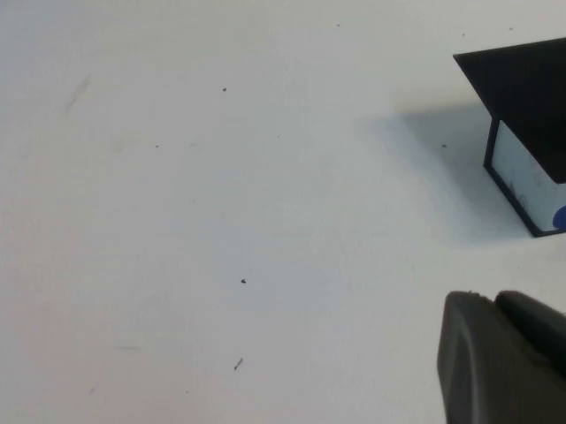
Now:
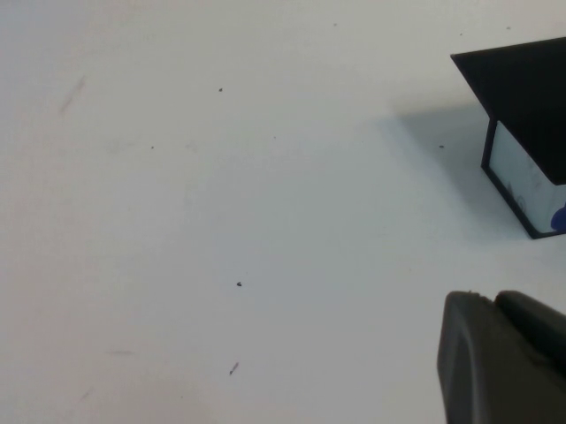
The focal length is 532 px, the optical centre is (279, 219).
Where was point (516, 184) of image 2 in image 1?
[518, 183]
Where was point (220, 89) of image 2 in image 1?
[223, 89]
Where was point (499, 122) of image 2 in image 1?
[501, 122]
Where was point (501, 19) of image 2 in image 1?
[504, 20]
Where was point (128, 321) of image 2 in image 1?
[133, 317]
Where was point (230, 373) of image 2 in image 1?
[234, 368]
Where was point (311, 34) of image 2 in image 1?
[314, 33]
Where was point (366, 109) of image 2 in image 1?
[369, 109]
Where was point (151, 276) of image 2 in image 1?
[155, 274]
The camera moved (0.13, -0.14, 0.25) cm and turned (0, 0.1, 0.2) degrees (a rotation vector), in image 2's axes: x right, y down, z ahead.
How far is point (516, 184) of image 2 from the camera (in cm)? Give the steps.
Match in image 1: (518, 183)
Lens distortion: small
Without the rotation = (518, 183) rotated by (0, -0.1, -0.2) degrees = (517, 182)
Disparity in y = 182 - 184 = -2 px, too small to triangulate
Depth ≈ 32.4 cm
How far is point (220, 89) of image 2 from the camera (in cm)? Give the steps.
Match in image 1: (223, 89)
Lens distortion: small
Without the rotation = (223, 89) rotated by (0, -0.1, -0.2) degrees = (222, 89)
Disparity in x = 222 - 220 = 2 px, too small to triangulate
Depth ≈ 49.0 cm
